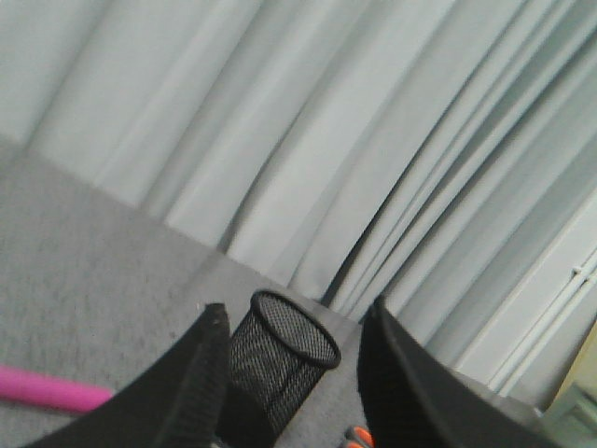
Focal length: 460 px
closer to camera (the point at (447, 226) vs the point at (294, 130)) = point at (294, 130)
distance camera to the point at (25, 137) (centimeters) = 57
real distance the point at (451, 119) to the point at (50, 273) (centimeters) = 66
direct distance the point at (25, 137)–the point at (199, 73) (centimeters) = 23
the point at (317, 253) camera depth (centimeters) = 84
the point at (451, 119) z distance from camera (centimeters) = 80
farther from camera (the point at (199, 73) vs the point at (50, 273)) = point at (199, 73)
